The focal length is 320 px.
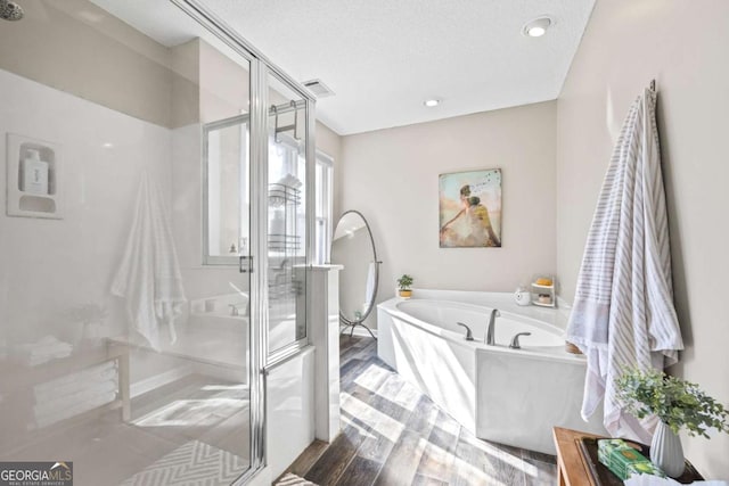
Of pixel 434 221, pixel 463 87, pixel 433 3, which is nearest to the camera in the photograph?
pixel 433 3

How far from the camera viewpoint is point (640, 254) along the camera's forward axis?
117 centimetres

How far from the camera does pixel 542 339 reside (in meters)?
2.72

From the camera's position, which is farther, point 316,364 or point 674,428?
point 316,364

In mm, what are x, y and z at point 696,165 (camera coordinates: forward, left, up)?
(1020, -1045, 244)

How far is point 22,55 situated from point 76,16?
0.26 m

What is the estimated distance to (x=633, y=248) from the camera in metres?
1.19

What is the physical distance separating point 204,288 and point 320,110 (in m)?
2.59

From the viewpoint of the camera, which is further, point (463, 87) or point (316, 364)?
point (463, 87)

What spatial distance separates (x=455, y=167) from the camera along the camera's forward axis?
366cm

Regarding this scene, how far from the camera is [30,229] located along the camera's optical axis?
102cm

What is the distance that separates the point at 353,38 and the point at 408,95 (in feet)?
3.28

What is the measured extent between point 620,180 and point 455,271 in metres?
2.41

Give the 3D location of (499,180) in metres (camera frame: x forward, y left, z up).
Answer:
(3.44, -1.43, 0.66)

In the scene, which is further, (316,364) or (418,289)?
(418,289)

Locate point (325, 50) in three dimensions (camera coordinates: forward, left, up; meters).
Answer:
(2.39, 0.29, 1.42)

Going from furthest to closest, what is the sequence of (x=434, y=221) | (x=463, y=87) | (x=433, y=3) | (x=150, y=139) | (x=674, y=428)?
(x=434, y=221)
(x=463, y=87)
(x=433, y=3)
(x=150, y=139)
(x=674, y=428)

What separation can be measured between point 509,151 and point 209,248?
10.2ft

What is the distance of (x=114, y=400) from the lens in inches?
48.3

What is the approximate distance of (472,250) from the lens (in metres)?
3.57

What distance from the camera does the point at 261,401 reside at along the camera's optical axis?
1603 millimetres

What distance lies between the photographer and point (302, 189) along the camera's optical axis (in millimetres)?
2031

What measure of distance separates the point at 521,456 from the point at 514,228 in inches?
86.3
